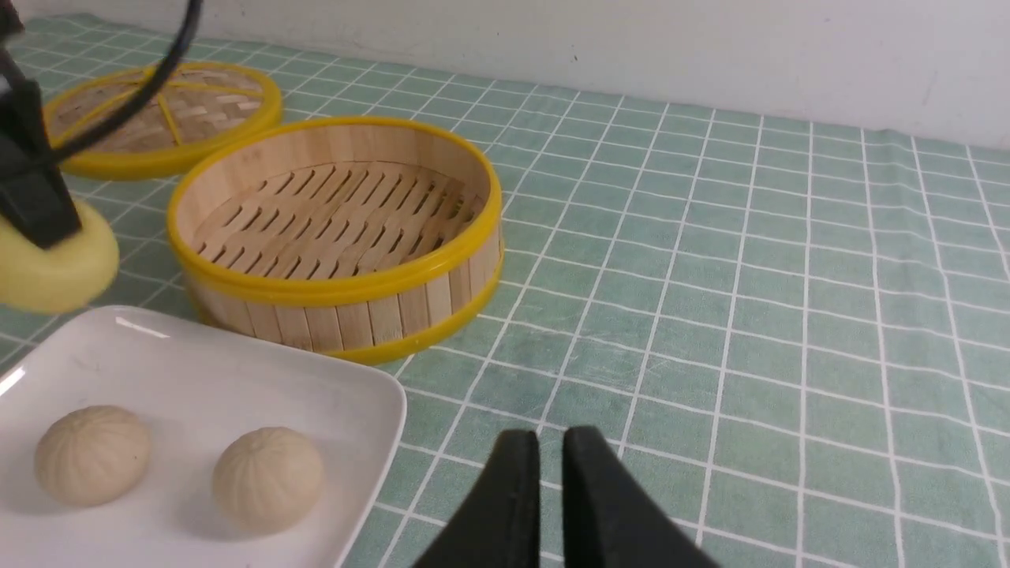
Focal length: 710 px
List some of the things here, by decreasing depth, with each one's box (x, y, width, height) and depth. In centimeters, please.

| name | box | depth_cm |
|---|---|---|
| round bamboo steamer basket | [167, 117, 337, 247] | 52.3 |
| white tray | [0, 307, 406, 261] | 43.6 |
| beige round bun | [34, 405, 118, 102] | 35.6 |
| beige round bun | [212, 427, 112, 108] | 34.6 |

